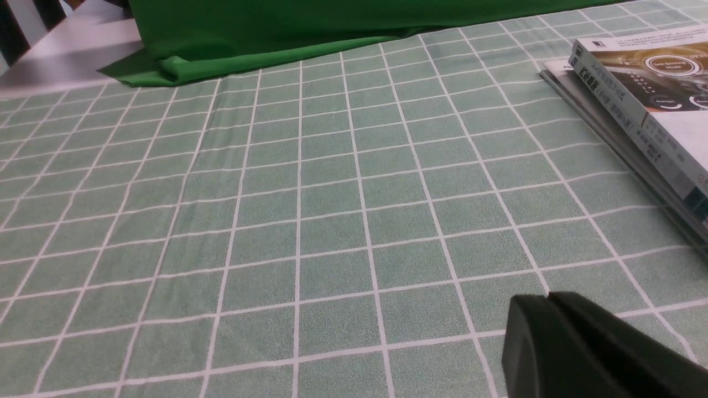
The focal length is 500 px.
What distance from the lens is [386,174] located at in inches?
16.15

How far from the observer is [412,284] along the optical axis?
31.4cm

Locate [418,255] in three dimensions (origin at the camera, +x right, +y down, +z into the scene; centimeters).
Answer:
(4.2, 3.3, 33.3)

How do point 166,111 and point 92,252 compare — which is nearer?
point 92,252

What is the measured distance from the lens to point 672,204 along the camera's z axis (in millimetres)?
331

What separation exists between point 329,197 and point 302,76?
0.242 metres

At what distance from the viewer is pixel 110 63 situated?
2.224 ft

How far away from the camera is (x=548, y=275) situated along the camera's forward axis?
303mm

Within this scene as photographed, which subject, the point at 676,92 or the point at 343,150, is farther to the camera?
the point at 343,150

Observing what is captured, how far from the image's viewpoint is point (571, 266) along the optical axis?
1.006ft

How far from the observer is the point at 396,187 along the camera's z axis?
395 mm

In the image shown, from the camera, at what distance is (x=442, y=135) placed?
44.3cm

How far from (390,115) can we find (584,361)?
41.6 cm

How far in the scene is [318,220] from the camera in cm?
37.6

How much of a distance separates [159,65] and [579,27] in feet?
1.647

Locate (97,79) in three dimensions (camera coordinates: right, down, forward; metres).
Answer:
(-0.333, -0.162, 0.647)

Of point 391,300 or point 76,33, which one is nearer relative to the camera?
point 391,300

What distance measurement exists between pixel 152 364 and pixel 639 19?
0.593 metres

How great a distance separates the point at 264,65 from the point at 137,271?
345mm

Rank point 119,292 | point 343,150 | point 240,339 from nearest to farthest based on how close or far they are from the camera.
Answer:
point 240,339
point 119,292
point 343,150

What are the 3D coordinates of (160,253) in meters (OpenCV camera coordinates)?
(-0.143, 0.035, 0.367)

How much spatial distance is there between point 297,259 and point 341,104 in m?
0.224

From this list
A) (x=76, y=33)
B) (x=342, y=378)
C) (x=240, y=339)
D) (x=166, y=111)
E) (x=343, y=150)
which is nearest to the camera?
(x=342, y=378)
